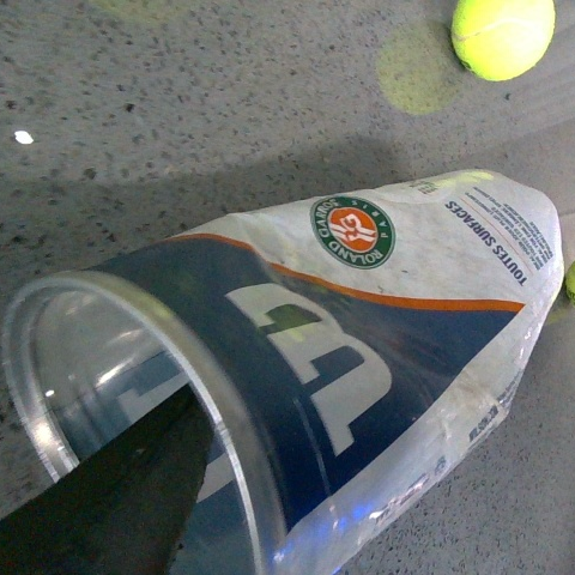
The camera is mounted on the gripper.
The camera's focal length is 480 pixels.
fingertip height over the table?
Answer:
The tips are 7 cm up.
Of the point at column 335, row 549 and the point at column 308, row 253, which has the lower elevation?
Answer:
The point at column 308, row 253 is lower.
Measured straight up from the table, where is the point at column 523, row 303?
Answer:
Its height is 7 cm.
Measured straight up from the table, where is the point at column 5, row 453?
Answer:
Its height is 0 cm.
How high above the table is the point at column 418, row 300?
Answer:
Its height is 5 cm.
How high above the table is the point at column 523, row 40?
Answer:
It's 5 cm up.
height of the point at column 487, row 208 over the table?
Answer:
Its height is 5 cm.
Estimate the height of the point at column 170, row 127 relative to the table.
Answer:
Its height is 0 cm.
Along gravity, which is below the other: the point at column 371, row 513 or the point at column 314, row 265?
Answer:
The point at column 314, row 265 is lower.
